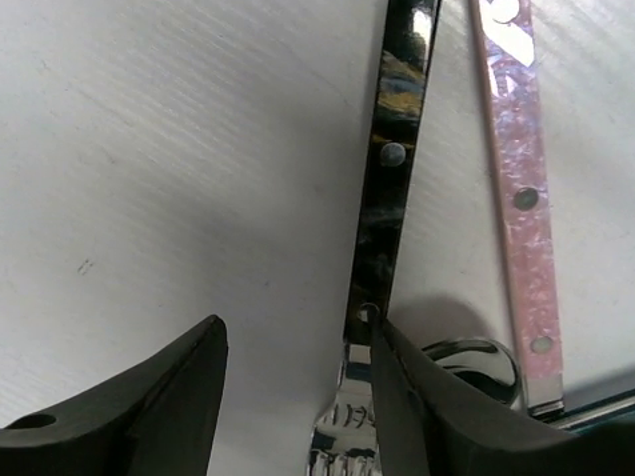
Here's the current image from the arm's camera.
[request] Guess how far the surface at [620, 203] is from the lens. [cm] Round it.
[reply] 14 centimeters
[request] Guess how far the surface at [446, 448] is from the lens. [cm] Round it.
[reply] 6 centimeters
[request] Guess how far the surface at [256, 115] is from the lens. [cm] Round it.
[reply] 14 centimeters
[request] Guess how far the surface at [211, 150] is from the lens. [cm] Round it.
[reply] 14 centimeters
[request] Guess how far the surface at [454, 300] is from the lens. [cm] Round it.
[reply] 16 centimeters
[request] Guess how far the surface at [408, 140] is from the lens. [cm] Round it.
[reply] 13 centimeters
